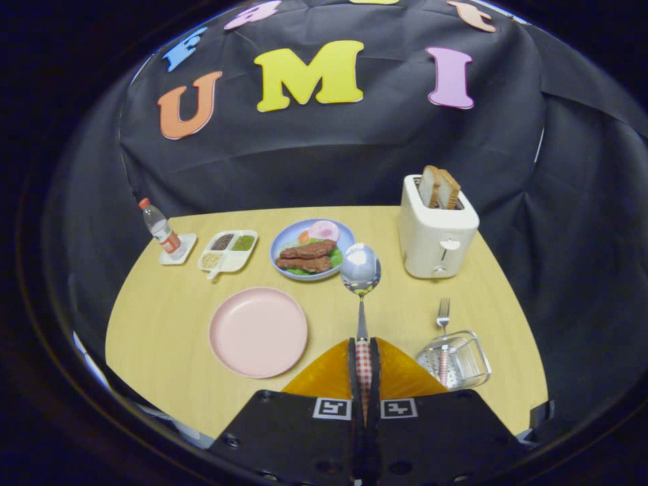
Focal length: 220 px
Query: Figure out the depth difference between the point at x=217, y=123 and the closer point at x=452, y=302
Report lengths in inches. Just the number.
Result: 9.4
Query: Need the closer of the point at x=383, y=377 and the point at x=425, y=100 to the camera.
Result: point at x=383, y=377
Query: So how far is the point at x=389, y=302 from the point at x=217, y=123 (inches)? Just the number.
Result: 33.6
Query: What's the depth to the point at x=300, y=260 (inches)? Just the number.
Result: 18.6
